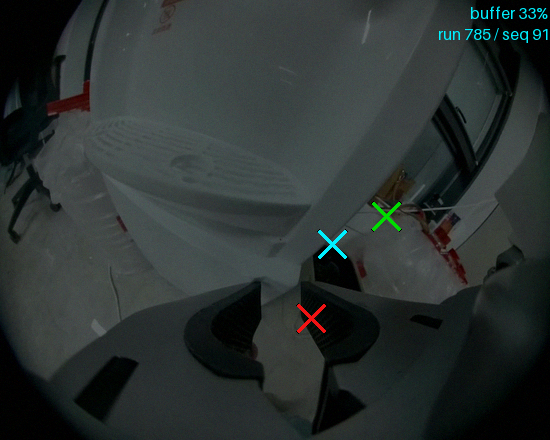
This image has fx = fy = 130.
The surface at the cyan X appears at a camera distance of 0.448 metres.
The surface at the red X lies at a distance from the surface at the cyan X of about 0.423 metres.
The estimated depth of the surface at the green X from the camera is 0.415 metres.
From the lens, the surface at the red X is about 0.065 metres away.
